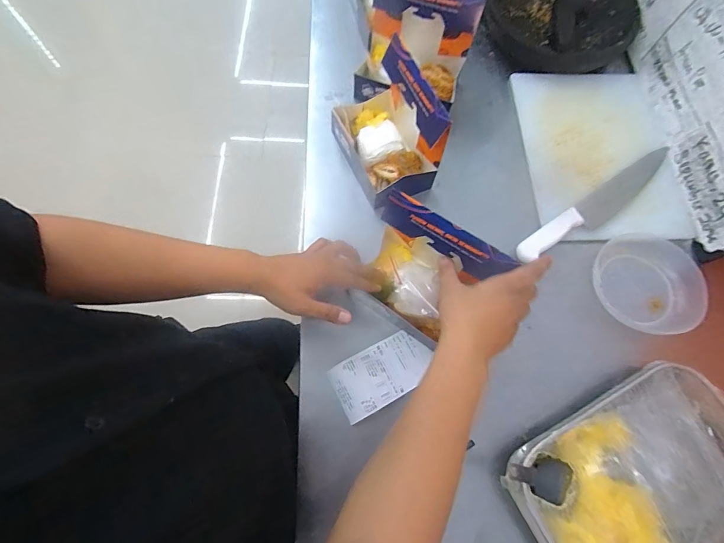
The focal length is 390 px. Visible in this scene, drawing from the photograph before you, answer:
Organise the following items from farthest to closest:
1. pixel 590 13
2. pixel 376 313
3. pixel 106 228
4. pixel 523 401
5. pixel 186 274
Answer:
pixel 590 13 → pixel 523 401 → pixel 376 313 → pixel 186 274 → pixel 106 228

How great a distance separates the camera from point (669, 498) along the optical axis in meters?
0.504

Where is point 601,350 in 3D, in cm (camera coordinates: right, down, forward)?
(40.1, 13.2, 64.9)

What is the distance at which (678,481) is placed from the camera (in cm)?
50.7

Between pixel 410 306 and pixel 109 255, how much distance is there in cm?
36.3

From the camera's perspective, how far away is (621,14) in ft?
2.450

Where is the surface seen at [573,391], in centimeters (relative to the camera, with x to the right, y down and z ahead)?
(35.1, 19.9, 64.5)

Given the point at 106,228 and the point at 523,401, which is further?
the point at 523,401

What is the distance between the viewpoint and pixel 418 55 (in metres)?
0.694

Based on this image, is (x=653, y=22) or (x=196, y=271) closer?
(x=196, y=271)

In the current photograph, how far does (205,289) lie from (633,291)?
0.632 metres

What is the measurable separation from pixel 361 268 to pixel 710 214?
576 mm

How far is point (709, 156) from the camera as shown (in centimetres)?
63.0

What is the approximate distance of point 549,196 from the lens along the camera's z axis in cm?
64.2

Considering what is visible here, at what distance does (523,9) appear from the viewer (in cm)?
75.6

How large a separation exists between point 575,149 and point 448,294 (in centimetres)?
43.9

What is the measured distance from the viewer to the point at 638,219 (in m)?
0.640

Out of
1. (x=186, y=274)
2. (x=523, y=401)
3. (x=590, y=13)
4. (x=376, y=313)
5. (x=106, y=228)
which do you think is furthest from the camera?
(x=590, y=13)

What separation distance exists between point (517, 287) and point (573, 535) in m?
0.300

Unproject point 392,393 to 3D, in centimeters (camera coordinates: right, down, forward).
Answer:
(4.2, 16.8, 53.5)

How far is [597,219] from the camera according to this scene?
24.90 inches

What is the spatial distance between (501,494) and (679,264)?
433mm

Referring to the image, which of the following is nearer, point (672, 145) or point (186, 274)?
point (186, 274)
